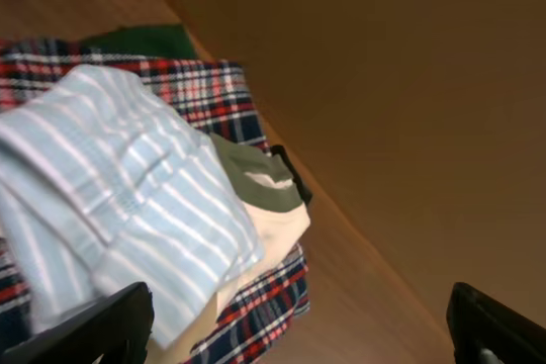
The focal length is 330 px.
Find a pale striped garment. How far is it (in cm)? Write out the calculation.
Pixel: (118, 208)
Edges: (51, 89), (174, 337)
Apparent size = sqrt((174 - 51)**2 + (337 - 89)**2) = 277 px
True size ~ 13.2 cm
Distance = focal length * true size / apparent size = 330 * 13.2 / 277 = 15.7 cm
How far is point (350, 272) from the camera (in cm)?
45.9
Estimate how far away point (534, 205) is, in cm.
33.9
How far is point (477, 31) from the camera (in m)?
0.24
